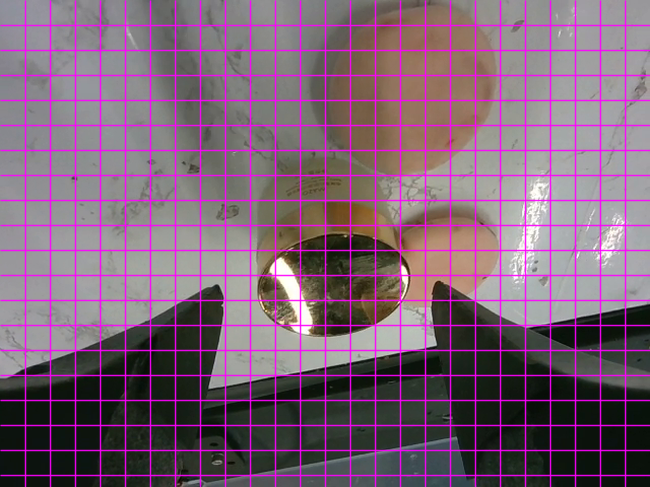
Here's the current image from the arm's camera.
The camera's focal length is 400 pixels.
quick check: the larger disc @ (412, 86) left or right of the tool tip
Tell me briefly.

Right, no doubt.

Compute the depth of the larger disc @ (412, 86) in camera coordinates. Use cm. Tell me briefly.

Roughly 12.9 centimeters from the viewpoint.

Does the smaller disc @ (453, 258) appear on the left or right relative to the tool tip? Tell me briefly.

Right, no doubt.

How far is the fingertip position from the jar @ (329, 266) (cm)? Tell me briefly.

It's 1.9 centimeters.

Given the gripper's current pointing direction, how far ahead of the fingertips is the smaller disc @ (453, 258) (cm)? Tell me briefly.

3.5 centimeters from the fingertips.

